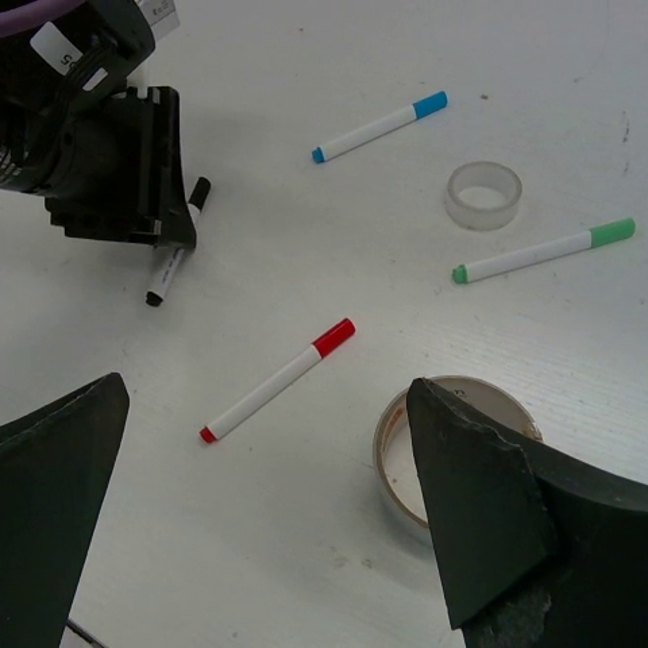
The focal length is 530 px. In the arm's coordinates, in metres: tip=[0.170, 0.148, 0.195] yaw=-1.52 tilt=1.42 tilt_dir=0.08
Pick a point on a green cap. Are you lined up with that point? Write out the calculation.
Green cap: pixel (618, 230)
Spot straight below the gripper: (340, 519)
Gap right in the picture ≈ 0.197 m
Gap up in the picture ≈ 0.177 m
Picture right, in the arm's axes = (cos(yaw), sin(yaw)) = (cos(-1.52), sin(-1.52)) = (0.051, -0.999)
Picture up, in the arm's axes = (-sin(yaw), cos(yaw)) = (0.999, 0.051)
Move = gap right · picture right + gap up · picture up = 0.197 · (0.051, -0.999) + 0.177 · (0.999, 0.051) = (0.187, -0.188) m
New position = tip + move = (0.170, 0.148) + (0.187, -0.188) = (0.357, -0.040) m
Distance to move = √(0.187² + (-0.188)²) = 0.265 m
Lined up (within 0.02 m)? 0.265 ≥ 0.02, so no
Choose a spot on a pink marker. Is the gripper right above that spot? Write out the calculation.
Pink marker: pixel (331, 340)
Spot straight below the gripper: (340, 519)
Gap right in the picture ≈ 0.001 m
Gap up in the picture ≈ 0.113 m
Picture right, in the arm's axes = (cos(yaw), sin(yaw)) = (cos(-1.52), sin(-1.52)) = (0.051, -0.999)
Picture up, in the arm's axes = (-sin(yaw), cos(yaw)) = (0.999, 0.051)
Move = gap right · picture right + gap up · picture up = 0.001 · (0.051, -0.999) + 0.113 · (0.999, 0.051) = (0.113, 0.005) m
New position = tip + move = (0.170, 0.148) + (0.113, 0.005) = (0.283, 0.153) m
Distance to move = √(0.113² + 0.005²) = 0.113 m
Lined up (within 0.02 m)? 0.113 ≥ 0.02, so no
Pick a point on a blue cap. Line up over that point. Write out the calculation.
Blue cap: pixel (436, 101)
Spot straight below the gripper: (340, 519)
Gap right in the picture ≈ 0.098 m
Gap up in the picture ≈ 0.328 m
Picture right, in the arm's axes = (cos(yaw), sin(yaw)) = (cos(-1.52), sin(-1.52)) = (0.051, -0.999)
Picture up, in the arm's axes = (-sin(yaw), cos(yaw)) = (0.999, 0.051)
Move = gap right · picture right + gap up · picture up = 0.098 · (0.051, -0.999) + 0.328 · (0.999, 0.051) = (0.333, -0.081) m
New position = tip + move = (0.170, 0.148) + (0.333, -0.081) = (0.503, 0.067) m
Distance to move = √(0.333² + (-0.081)²) = 0.343 m
Lined up before moving (within 0.02 m)? 0.343 ≥ 0.02, so no
